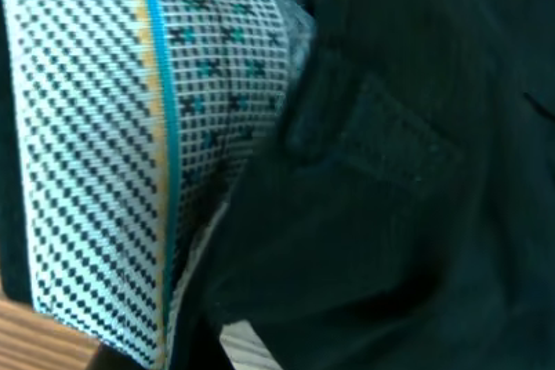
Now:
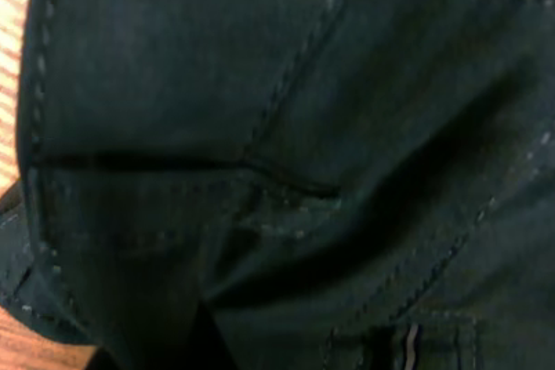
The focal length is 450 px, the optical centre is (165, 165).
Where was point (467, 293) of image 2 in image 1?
out of view
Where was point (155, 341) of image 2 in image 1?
on the gripper
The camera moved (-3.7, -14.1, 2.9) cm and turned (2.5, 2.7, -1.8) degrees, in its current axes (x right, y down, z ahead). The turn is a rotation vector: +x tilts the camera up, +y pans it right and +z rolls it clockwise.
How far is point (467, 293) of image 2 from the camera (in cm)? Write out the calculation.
In image 1: out of view, so can't triangulate
Depth ≈ 10.9 cm
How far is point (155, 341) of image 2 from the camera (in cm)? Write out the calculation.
In image 1: it moves with the camera, so can't triangulate
Depth ≈ 7.6 cm
